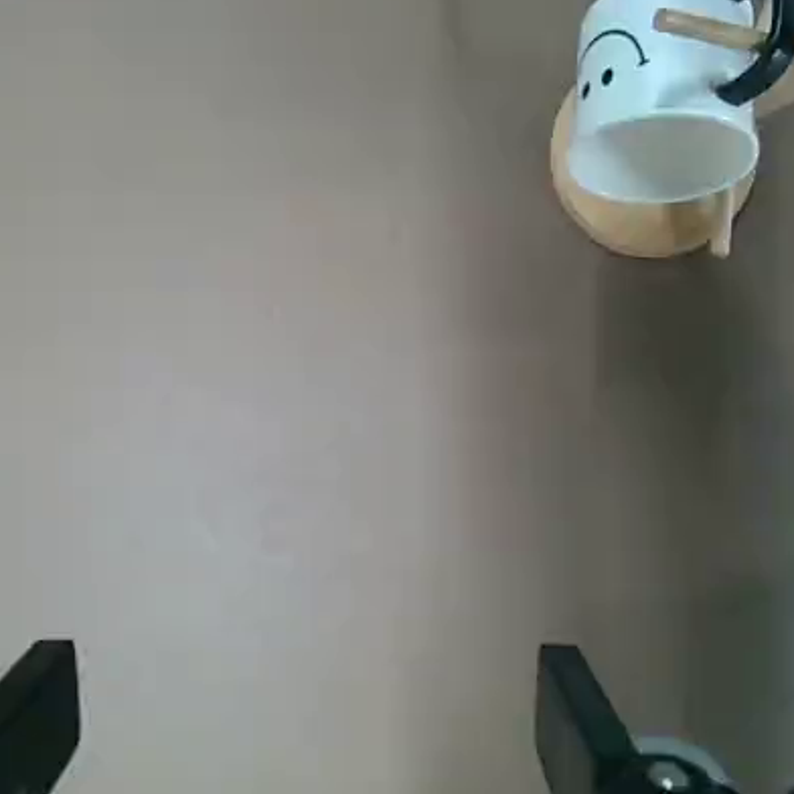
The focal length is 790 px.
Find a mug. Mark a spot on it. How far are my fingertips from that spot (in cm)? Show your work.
Where the fingertips would meet: pixel (312, 655), depth ~ 15.6 cm
Mug: pixel (663, 134), depth ~ 38.8 cm
Forward = object depth - fingertip depth = 38.8 - 15.6 = 23.2 cm
Right of the fingertips ~ 16.2 cm
Down from the fingertips ~ -18.2 cm
Straight-line distance = sqrt(forward**2 + right**2 + down**2) = sqrt(23.2**2 + 16.2**2 + (-18.2)**2) = 33.6 cm
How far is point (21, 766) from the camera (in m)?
0.118
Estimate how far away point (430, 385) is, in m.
0.599
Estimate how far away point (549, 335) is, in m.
0.595
